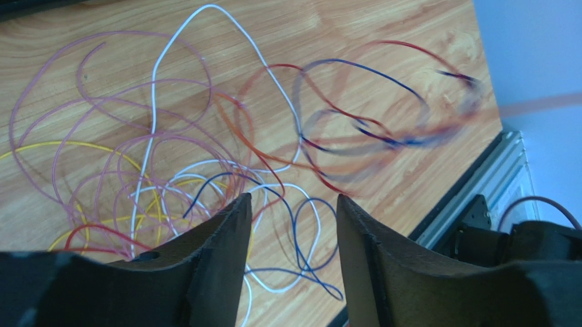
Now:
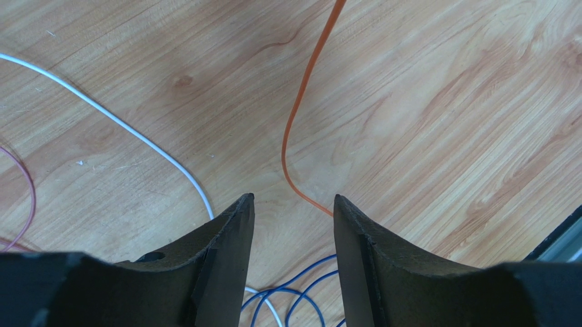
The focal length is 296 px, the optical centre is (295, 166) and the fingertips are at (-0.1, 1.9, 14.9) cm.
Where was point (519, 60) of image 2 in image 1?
[423, 99]
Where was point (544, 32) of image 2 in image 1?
[432, 89]
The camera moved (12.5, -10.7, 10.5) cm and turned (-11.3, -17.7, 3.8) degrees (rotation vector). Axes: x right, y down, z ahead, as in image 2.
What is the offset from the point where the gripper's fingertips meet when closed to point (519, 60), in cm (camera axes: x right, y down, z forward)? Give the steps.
Same point in image 1: (423, 99)
Lens distortion: small
Without the rotation = (423, 99) rotated by (11.3, 17.7, -3.8) degrees = (562, -5)
Parallax in y = -5 - 60 = -65 px
Pixels from centre = -5 - 166 = -171 px
Depth = (focal length * move down - pixels from centre * move ahead) / parallax = (296 * (-10.7) - (-171) * 10.5) / (-65) = (-3167.2 - (-1795.5)) / (-65) = -1371.7 / (-65) = 21.1 cm
Right of the camera ~ 16.2 cm
Down from the camera ~ -7.7 cm
From the fingertips = (right, down, depth) - fingertips = (16.2, -7.7, 21.1) - (-0.1, 1.9, 14.9) = (16.3, -9.6, 6.2) cm
Between the fingers? no
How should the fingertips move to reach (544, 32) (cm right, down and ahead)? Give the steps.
Same point in image 1: (432, 89)
Lens distortion: small
Without the rotation = (432, 89) rotated by (11.3, 17.7, -3.8) degrees = (578, -23)
Parallax in y = -23 - 32 = -55 px
Pixels from centre = -23 - 166 = -189 px
Depth = (focal length * move down - pixels from centre * move ahead) / parallax = (296 * (-10.7) - (-189) * 10.5) / (-55) = (-3167.2 - (-1984.5)) / (-55) = -1182.7 / (-55) = 21.5 cm
Right of the camera ~ 18.3 cm
Down from the camera ~ -9.9 cm
From the fingertips = (right, down, depth) - fingertips = (18.3, -9.9, 21.5) - (-0.1, 1.9, 14.9) = (18.4, -11.8, 6.6) cm
Between the fingers? no
